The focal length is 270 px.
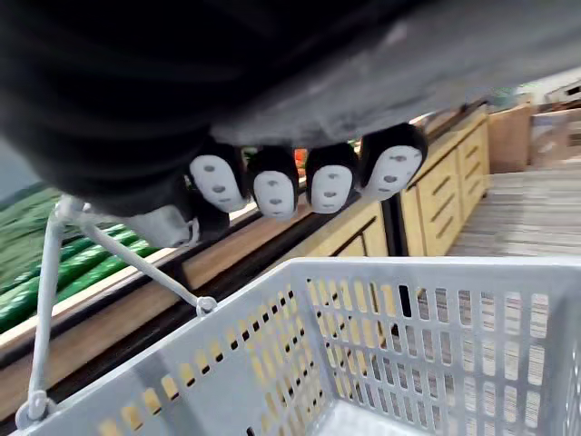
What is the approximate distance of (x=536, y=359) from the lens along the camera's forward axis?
18.6 cm

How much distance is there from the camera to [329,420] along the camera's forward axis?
11.74 inches

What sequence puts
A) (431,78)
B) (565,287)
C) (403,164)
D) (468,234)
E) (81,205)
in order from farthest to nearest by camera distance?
(468,234), (565,287), (81,205), (403,164), (431,78)

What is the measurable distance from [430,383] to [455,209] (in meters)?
1.468

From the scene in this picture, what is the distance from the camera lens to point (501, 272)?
0.175 metres

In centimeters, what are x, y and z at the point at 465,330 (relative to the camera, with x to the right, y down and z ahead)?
(13.5, 7.5, 20.4)

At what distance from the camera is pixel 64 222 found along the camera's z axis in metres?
0.117

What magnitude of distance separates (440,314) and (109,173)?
0.243 m

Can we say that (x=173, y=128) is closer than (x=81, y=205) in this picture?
Yes

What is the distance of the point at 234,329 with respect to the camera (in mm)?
230

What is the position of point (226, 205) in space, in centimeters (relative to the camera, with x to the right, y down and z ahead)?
(-1.9, -0.8, 9.1)

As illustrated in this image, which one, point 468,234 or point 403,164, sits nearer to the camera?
point 403,164

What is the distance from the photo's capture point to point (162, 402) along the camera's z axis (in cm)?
18.6

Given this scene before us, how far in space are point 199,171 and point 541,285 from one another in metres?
0.203

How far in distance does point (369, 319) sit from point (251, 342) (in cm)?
11.0

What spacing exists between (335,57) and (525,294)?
197 mm

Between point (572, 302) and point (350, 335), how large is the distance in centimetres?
16.8

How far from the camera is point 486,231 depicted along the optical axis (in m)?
1.563

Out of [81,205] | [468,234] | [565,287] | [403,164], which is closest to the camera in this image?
[403,164]

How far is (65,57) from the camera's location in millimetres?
46

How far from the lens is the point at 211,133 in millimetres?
71

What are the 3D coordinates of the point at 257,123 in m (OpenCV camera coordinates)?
(-0.006, -0.025, 0.066)
